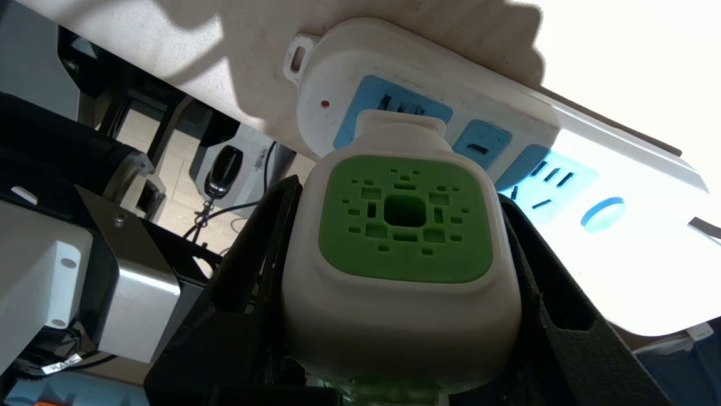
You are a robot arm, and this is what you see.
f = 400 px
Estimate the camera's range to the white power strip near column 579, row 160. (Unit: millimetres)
Approximately 167 mm.
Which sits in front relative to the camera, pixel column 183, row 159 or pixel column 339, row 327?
Pixel column 339, row 327.
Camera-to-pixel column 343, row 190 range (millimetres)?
Approximately 93 mm.
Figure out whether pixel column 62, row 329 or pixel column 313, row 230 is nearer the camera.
Pixel column 313, row 230.
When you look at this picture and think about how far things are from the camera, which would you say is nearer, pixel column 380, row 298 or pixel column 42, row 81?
Pixel column 380, row 298.
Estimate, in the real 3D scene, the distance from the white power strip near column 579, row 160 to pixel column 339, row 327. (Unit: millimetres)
Approximately 135 mm.
